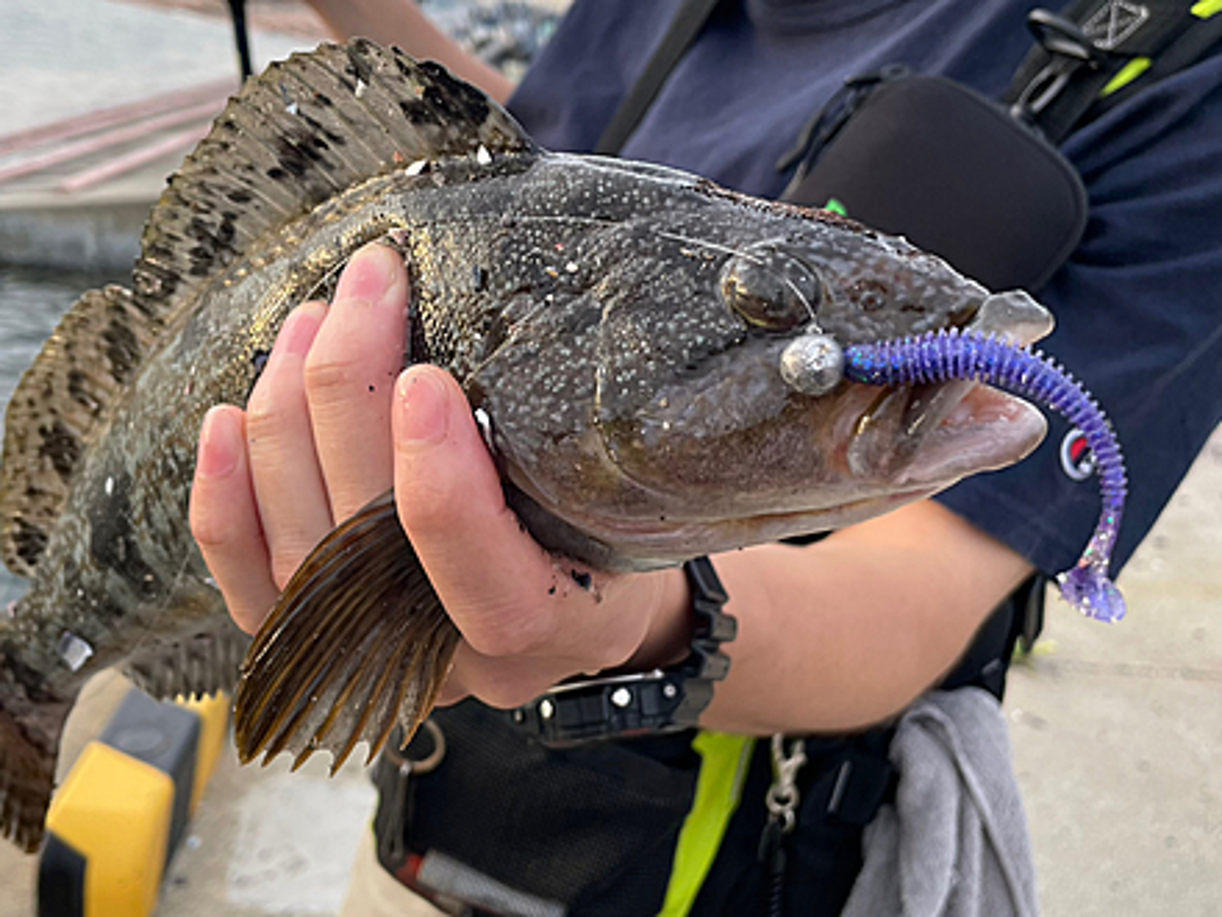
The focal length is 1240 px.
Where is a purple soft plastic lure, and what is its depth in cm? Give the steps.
Position in the image: (1037, 390)
Edges: (931, 334), (1123, 615)
Apparent size = sqrt((1123 - 931)^2 + (615 - 334)^2) = 340 px
True size ≈ 5.6 cm
Distance = focal length * true size / apparent size = 1240 * 5.6 / 340 = 20.4 cm
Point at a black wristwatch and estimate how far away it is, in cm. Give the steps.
Position in the image: (642, 687)
Edges: (545, 743), (737, 621)
Apparent size = sqrt((737 - 545)^2 + (743 - 621)^2) = 227 px
True size ≈ 5.4 cm
Distance = focal length * true size / apparent size = 1240 * 5.4 / 227 = 29.5 cm
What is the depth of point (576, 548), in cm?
25.3
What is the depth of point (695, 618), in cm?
29.5
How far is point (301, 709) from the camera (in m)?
0.25
